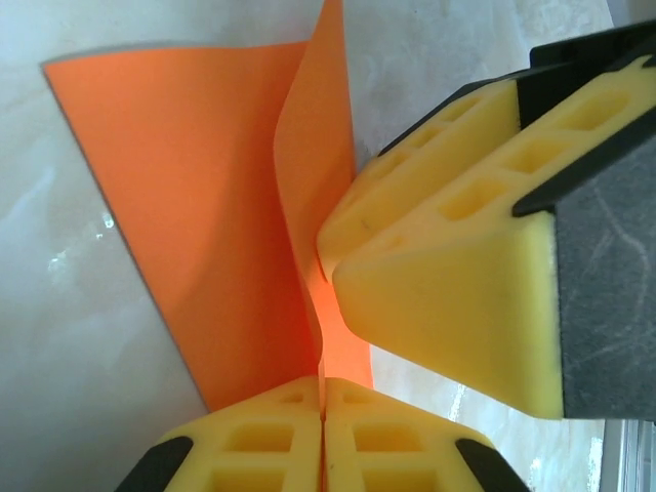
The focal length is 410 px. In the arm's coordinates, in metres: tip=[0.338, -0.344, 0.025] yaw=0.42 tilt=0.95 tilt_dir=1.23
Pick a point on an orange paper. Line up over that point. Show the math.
Orange paper: at (176, 127)
Where the gripper would land: (324, 396)
Error right in the image ~ -0.036 m
Error up in the image ~ 0.057 m
Image right, in the arm's axes = (cos(yaw), sin(yaw)) = (cos(0.42), sin(0.42)) = (0.913, 0.408)
Image up, in the arm's axes = (-sin(yaw), cos(yaw)) = (-0.408, 0.913)
Move = error right * image right + error up * image up = -0.036 * (0.913, 0.408) + 0.057 * (-0.408, 0.913) = (-0.056, 0.037) m
Target = tip + move = (0.338, -0.344) + (-0.056, 0.037) = (0.282, -0.307) m
Length of the move = sqrt((-0.056)**2 + 0.037**2) = 0.067 m
Lined up before moving (within 0.02 m)? 0.067 >= 0.02, so no
